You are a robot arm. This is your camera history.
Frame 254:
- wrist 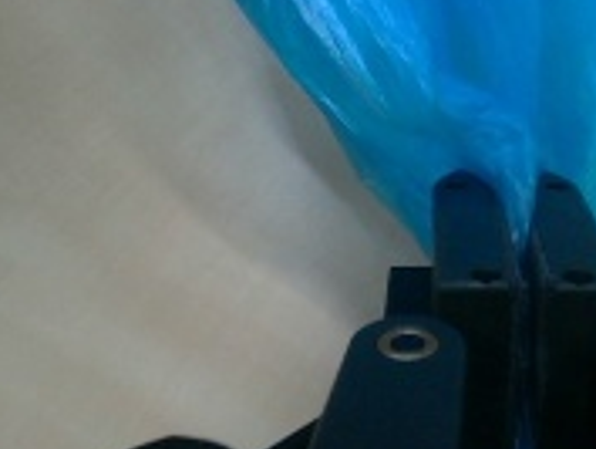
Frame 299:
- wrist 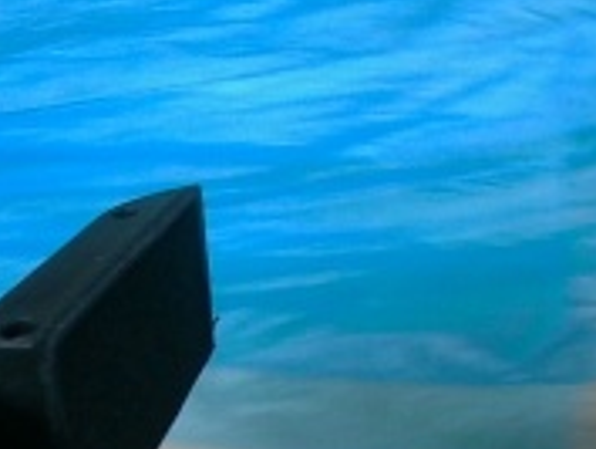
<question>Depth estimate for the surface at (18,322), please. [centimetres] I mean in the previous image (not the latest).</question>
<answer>13 cm</answer>
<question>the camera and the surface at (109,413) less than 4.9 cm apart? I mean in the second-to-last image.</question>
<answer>No</answer>
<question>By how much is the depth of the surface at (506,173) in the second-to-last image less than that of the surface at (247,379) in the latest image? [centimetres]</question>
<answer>6 cm</answer>
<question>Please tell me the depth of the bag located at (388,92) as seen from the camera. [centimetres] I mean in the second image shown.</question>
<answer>18 cm</answer>
